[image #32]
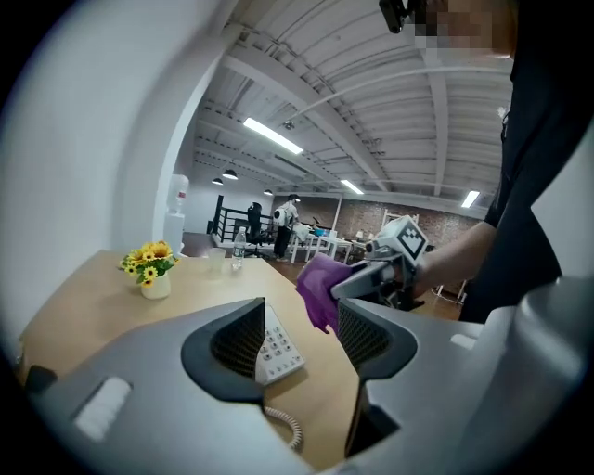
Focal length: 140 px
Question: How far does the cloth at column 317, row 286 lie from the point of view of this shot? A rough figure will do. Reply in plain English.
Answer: Maybe 0.2m.

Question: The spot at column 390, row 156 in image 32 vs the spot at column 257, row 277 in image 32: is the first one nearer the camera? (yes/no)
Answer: no

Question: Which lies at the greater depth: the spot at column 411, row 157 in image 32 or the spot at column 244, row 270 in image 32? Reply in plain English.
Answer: My answer is the spot at column 411, row 157 in image 32.

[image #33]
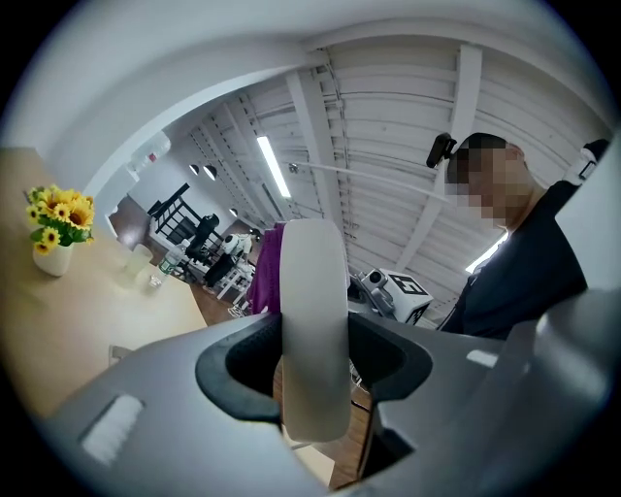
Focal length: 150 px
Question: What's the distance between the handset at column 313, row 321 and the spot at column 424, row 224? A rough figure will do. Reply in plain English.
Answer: About 2.2m, straight-line.

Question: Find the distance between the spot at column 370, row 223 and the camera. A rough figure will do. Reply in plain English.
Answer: 2.7m from the camera.

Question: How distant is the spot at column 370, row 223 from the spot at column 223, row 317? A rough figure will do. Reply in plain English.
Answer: Close to 3.2m.

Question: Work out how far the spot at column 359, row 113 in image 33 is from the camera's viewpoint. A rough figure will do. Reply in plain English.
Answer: I'd say 1.3m.

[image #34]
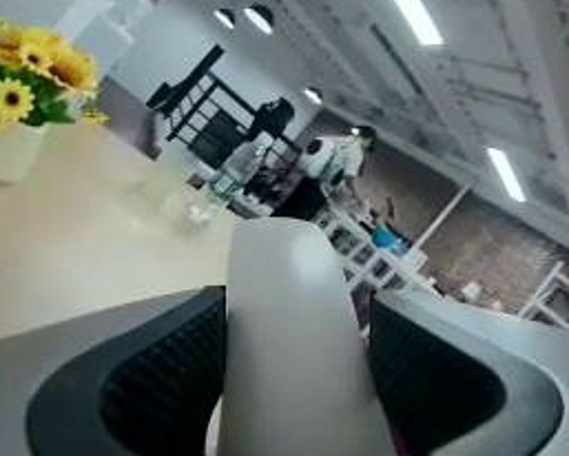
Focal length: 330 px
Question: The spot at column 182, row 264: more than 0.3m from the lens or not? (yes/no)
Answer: yes

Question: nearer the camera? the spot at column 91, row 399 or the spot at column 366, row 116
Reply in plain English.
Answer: Closer: the spot at column 91, row 399

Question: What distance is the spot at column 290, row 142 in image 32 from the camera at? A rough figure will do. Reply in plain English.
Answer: Around 2.2m.

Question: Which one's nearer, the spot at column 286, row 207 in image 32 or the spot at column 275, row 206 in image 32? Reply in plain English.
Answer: the spot at column 286, row 207 in image 32

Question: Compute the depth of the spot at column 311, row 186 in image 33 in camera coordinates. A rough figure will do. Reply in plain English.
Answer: Estimated at 3.0m.

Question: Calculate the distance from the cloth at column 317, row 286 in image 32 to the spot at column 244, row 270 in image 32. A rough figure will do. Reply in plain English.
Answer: 0.6m or so.

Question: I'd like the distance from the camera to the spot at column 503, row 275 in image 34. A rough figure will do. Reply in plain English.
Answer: Depth: 4.2m.

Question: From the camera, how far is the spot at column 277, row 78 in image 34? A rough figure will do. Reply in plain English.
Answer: That's 4.9m.

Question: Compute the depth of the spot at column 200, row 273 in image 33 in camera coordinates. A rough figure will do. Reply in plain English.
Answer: It's roughly 2.7m from the lens.

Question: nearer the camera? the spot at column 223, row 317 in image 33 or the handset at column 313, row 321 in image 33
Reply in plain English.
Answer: I'd say the handset at column 313, row 321 in image 33.

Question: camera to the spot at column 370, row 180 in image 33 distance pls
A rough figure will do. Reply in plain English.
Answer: The depth is 2.0m.

